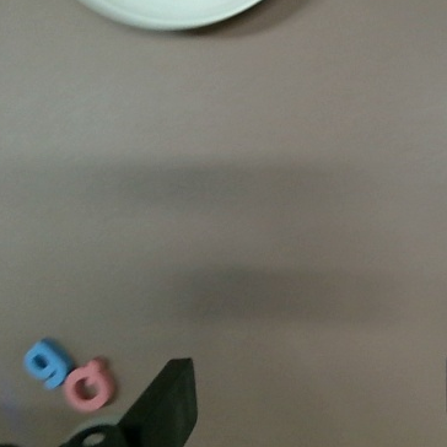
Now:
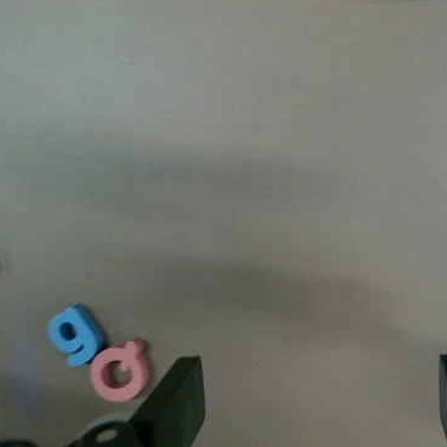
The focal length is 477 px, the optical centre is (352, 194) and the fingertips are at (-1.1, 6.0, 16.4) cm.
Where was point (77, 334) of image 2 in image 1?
[49, 362]
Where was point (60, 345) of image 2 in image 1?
[35, 374]
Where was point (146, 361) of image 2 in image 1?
[109, 374]
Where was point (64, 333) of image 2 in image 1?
[37, 363]
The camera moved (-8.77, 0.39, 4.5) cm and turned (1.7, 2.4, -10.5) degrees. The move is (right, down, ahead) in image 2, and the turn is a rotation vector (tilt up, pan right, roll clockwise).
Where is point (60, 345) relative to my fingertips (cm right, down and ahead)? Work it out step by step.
In image 1: (35, 374)
Lens distortion: small
Without the rotation = (35, 374) rotated by (-1.7, -2.4, 10.5) degrees = (-28, 331)
Disparity in x = -28 - 60 = -88 px
Pixels from centre = -28 - 352 = -380 px
Depth = (focal length * move right - pixels from centre * move ahead) / disparity = (477 * (-8.77) - (-380) * 4.5) / (-88) = (-4183.29 - (-1710)) / (-88) = -2473.29 / (-88) = 28.1 cm
Right of the camera: about -17.4 cm
Down from the camera: about 9.0 cm
From the fingertips = (right, down, depth) - fingertips = (-17.4, 9.0, 28.1) - (-1.1, 6.0, 16.4) = (-16.3, 3.0, 11.7) cm
Between the fingers? no
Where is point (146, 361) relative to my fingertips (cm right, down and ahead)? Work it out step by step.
In image 1: (109, 374)
Lens distortion: small
Without the rotation = (109, 374) rotated by (-1.7, -2.4, 10.5) degrees = (49, 344)
Disparity in x = 49 - 146 = -97 px
Pixels from centre = 49 - 352 = -303 px
Depth = (focal length * move right - pixels from centre * move ahead) / disparity = (477 * (-8.77) - (-303) * 4.5) / (-97) = (-4183.29 - (-1363.5)) / (-97) = -2819.79 / (-97) = 29.1 cm
Right of the camera: about -12.7 cm
Down from the camera: about 10.3 cm
From the fingertips = (right, down, depth) - fingertips = (-12.7, 10.3, 29.1) - (-1.1, 6.0, 16.4) = (-11.6, 4.3, 12.7) cm
Between the fingers? no
